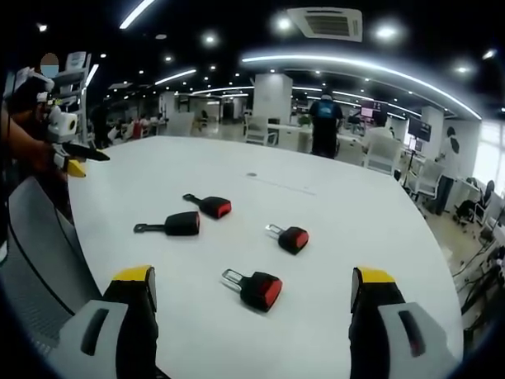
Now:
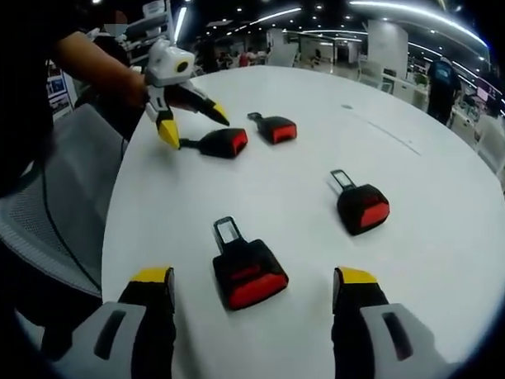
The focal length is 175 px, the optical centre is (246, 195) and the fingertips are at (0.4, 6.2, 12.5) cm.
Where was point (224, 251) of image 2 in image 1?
[241, 285]
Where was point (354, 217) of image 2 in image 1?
[292, 245]
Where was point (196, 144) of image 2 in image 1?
[160, 228]
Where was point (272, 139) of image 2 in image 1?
[217, 215]
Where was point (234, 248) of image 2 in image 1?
[248, 281]
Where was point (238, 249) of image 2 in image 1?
[249, 280]
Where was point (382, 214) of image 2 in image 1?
[305, 238]
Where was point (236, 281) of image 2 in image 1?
[263, 292]
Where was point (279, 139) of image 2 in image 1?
[221, 214]
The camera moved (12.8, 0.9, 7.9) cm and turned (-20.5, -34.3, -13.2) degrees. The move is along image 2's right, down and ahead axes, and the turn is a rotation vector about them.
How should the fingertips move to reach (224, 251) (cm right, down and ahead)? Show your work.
Match in image 1: (241, 285)
Lens distortion: small
Corrected for the turn = (241, 285) rotated by (20.5, 34.3, 13.2) degrees = (336, 231)
Parallax in x = 336 − 224 = 112 px
Pixels from centre = 336 − 246 = 90 px
Depth = (focal length × move right − pixels from centre × move ahead) ÷ parallax = (175 × 12.8 − 90 × 7.9) ÷ 112 = (2240 − 711) ÷ 112 = 1529 ÷ 112 = 13.7 cm
Right of the camera ≈ -1.8 cm
Down from the camera ≈ 4.6 cm
From the fingertips = (right, down, depth) − fingertips = (-1.8, 4.6, 13.7) − (0.4, 6.2, 12.5) = (-2.2, -1.6, 1.2) cm
Would the fingertips close on that exact spot? maybe
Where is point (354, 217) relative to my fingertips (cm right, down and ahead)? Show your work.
Match in image 1: (292, 245)
Lens distortion: too large to triangulate
Depth by eye ≈ 14.5 cm
Right of the camera ≈ 10.4 cm
Down from the camera ≈ 2.1 cm
From the fingertips = (right, down, depth) − fingertips = (10.4, 2.1, 14.5) − (0.4, 6.2, 12.5) = (10.0, -4.1, 2.0) cm
Would the fingertips close on that exact spot? no
